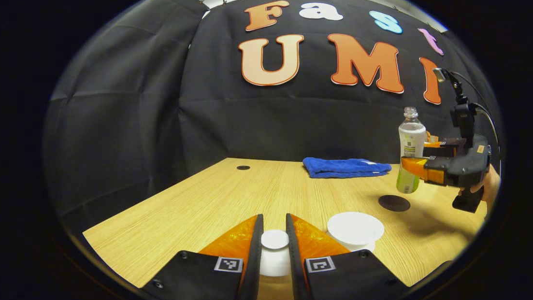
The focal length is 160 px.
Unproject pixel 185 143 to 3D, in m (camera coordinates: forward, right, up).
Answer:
(0.760, -0.440, 0.042)

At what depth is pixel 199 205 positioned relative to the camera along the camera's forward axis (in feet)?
1.076

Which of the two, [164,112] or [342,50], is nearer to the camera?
[342,50]

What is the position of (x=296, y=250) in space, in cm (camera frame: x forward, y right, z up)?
(8.0, 1.9, -7.5)

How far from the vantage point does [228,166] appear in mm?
681

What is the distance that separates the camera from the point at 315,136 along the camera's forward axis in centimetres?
66.4

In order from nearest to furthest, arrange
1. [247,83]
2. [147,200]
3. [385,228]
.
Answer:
[385,228] → [147,200] → [247,83]

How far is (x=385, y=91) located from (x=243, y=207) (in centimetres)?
76.5

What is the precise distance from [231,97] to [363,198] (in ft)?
2.397

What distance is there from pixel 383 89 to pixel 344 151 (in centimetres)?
38.7

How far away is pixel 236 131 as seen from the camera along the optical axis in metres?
0.764

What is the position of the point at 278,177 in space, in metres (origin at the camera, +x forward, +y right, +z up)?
(0.552, 0.044, -0.114)

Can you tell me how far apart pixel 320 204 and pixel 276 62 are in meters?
0.693

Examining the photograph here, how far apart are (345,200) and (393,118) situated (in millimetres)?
537

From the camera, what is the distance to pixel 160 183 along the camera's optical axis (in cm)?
58.0

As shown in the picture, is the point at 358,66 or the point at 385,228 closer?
the point at 385,228

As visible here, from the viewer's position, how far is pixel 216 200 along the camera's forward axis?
0.361 meters

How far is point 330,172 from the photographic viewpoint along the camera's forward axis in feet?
1.762

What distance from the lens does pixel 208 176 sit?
52.9cm

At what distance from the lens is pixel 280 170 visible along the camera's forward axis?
2.051ft

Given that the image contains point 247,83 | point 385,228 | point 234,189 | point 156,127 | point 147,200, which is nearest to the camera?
point 385,228

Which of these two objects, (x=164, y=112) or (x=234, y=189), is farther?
(x=164, y=112)

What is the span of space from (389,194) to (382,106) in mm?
458
